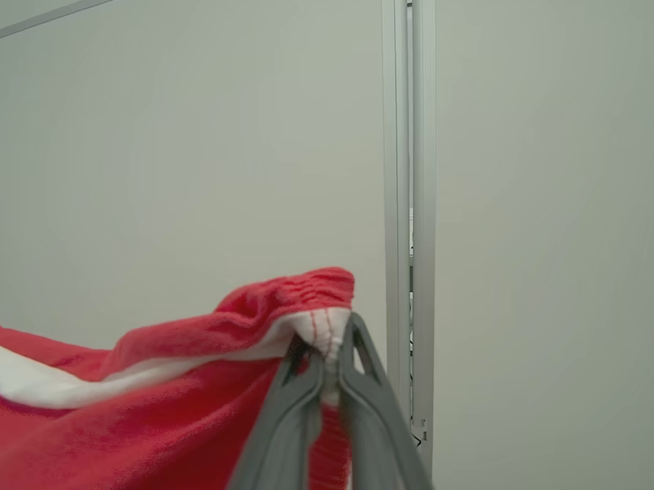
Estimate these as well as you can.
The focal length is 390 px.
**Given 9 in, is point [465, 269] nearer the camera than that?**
No

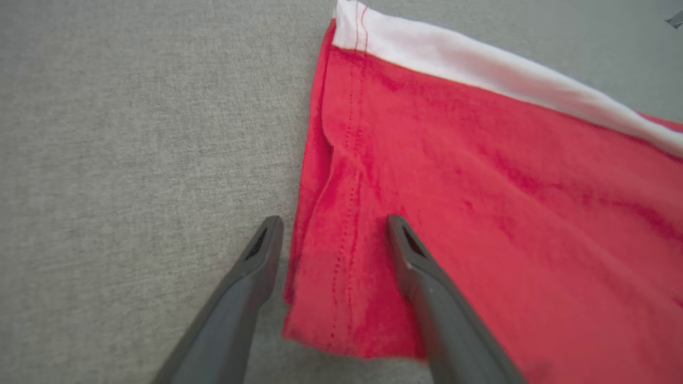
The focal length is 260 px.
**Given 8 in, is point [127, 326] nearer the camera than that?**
Yes

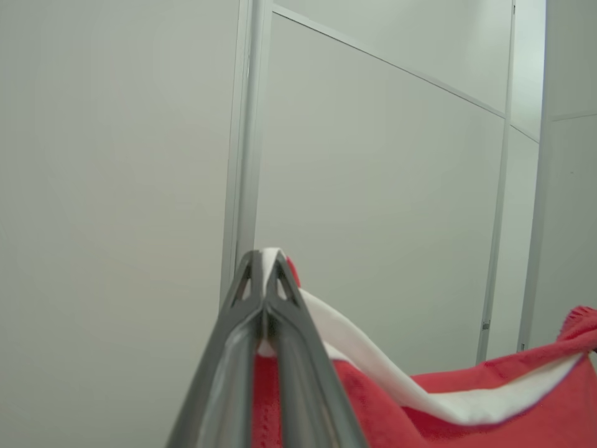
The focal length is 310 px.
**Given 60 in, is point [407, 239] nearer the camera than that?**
Yes

